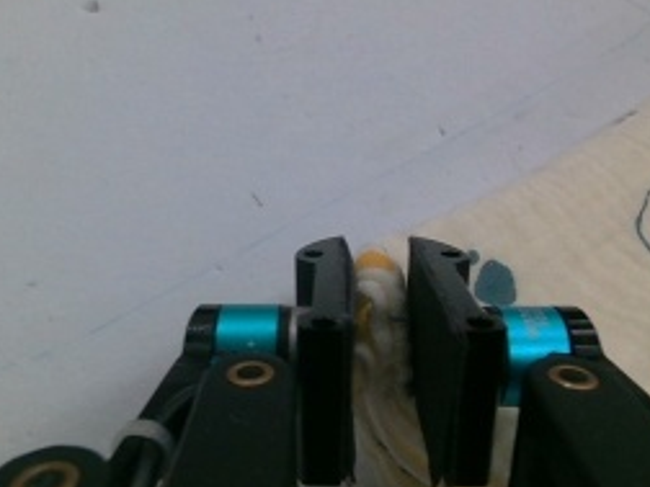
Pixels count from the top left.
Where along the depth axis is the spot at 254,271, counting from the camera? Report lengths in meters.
0.142m
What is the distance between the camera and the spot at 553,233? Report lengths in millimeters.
118mm
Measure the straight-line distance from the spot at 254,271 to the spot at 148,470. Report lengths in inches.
3.3in
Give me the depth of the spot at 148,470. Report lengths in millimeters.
60mm
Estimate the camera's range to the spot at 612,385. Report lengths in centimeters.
6.8cm
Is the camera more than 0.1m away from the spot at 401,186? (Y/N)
Y
